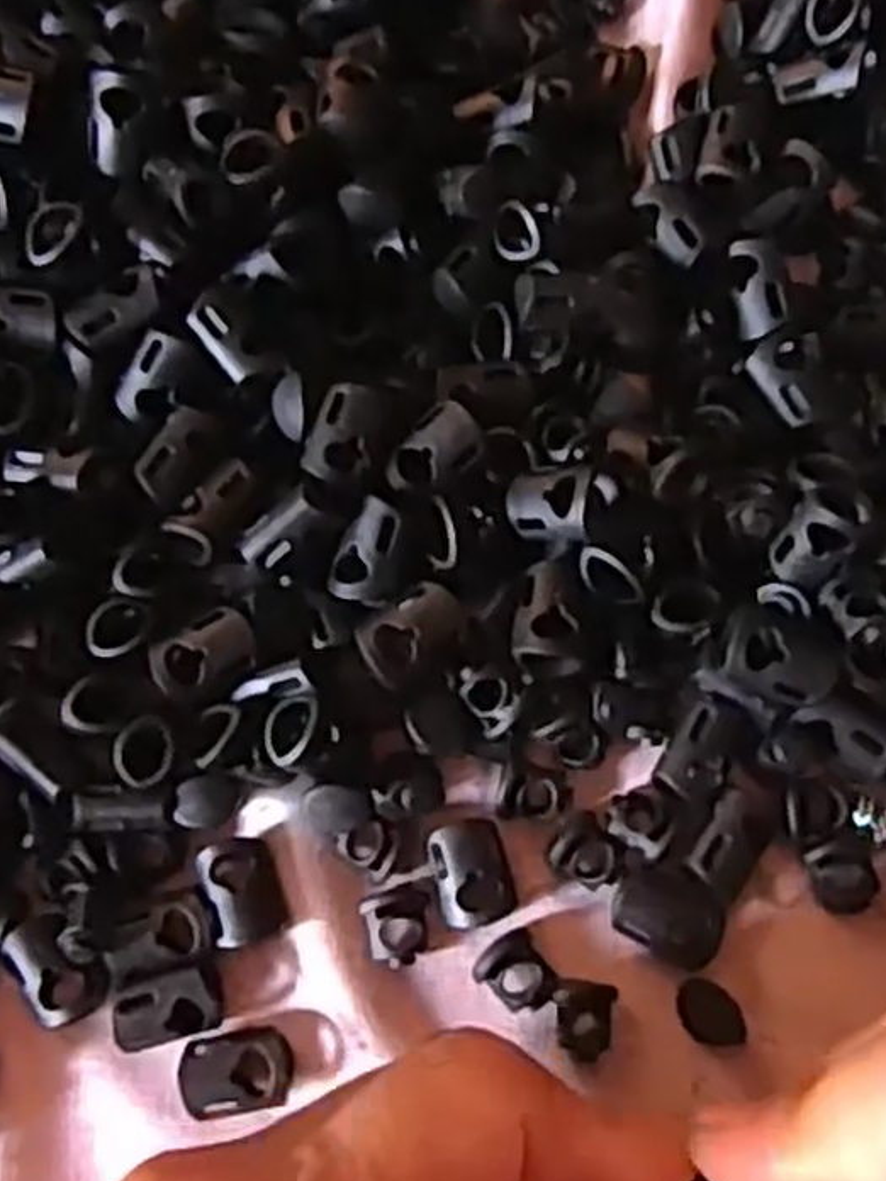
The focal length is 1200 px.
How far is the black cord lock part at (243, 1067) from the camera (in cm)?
22.1
